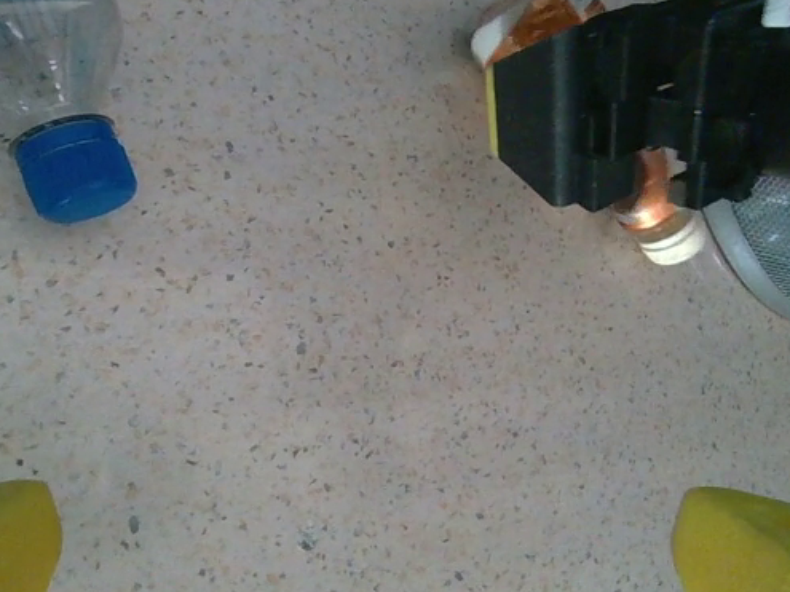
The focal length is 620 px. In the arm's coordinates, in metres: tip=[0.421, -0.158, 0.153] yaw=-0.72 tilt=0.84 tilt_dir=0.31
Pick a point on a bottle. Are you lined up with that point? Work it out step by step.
Bottle: at (23, 16)
Spot straight below the gripper: (160, 467)
Offset right in the picture ≈ -0.057 m
Offset up in the picture ≈ 0.121 m
Picture right, in the arm's axes = (cos(yaw), sin(yaw)) = (cos(-0.72), sin(-0.72)) = (0.752, -0.659)
Picture up, in the arm's axes = (-sin(yaw), cos(yaw)) = (0.659, 0.752)
Move = offset right * picture right + offset up * picture up = -0.057 * (0.752, -0.659) + 0.121 * (0.659, 0.752) = (0.037, 0.129) m
New position = tip + move = (0.421, -0.158) + (0.037, 0.129) = (0.458, -0.029) m
Distance to move = sqrt(0.037^2 + 0.129^2) = 0.134 m
Lined up (within 0.02 m)? 0.134 >= 0.02, so no
